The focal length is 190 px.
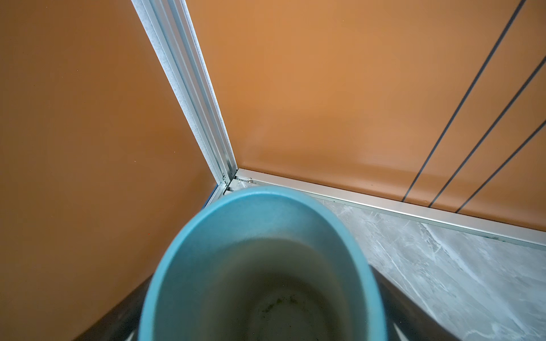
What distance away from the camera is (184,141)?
1.047 feet

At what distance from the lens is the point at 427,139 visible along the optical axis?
242 millimetres

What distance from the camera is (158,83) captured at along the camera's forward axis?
0.259 meters

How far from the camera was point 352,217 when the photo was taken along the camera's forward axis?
0.295 m

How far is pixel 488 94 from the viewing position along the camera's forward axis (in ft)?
0.630

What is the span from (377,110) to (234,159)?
0.274m

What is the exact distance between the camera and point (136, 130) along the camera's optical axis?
243 mm

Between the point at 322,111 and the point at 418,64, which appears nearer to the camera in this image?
the point at 418,64

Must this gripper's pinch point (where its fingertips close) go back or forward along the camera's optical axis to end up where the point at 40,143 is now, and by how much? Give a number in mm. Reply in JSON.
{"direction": "forward", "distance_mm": 72}

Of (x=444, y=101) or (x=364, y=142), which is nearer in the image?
(x=444, y=101)

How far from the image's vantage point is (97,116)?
0.661 ft

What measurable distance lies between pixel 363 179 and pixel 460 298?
0.170 metres

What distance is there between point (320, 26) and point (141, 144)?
253mm

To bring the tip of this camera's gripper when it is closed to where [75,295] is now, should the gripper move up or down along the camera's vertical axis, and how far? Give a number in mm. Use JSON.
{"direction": "down", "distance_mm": 81}

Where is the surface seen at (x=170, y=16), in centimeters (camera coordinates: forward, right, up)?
(23.4, -11.7, 17.1)

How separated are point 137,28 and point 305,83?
0.686 ft

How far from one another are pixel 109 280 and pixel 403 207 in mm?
430

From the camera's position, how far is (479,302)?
21.2 cm

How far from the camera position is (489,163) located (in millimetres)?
236

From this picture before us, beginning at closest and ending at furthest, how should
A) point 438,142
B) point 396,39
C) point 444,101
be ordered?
1. point 396,39
2. point 444,101
3. point 438,142

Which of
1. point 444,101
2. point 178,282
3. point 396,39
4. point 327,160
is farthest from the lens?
point 327,160

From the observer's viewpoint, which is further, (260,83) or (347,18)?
(260,83)

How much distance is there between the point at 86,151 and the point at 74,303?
0.518ft

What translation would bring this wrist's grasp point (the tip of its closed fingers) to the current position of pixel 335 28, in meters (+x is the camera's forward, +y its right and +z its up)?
(0.105, 0.074, 0.186)

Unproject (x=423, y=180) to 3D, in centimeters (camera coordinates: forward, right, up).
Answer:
(28.4, 23.4, -1.9)

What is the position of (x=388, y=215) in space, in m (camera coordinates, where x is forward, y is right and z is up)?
(0.300, 0.192, -0.071)

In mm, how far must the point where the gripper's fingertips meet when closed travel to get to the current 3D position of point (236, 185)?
293
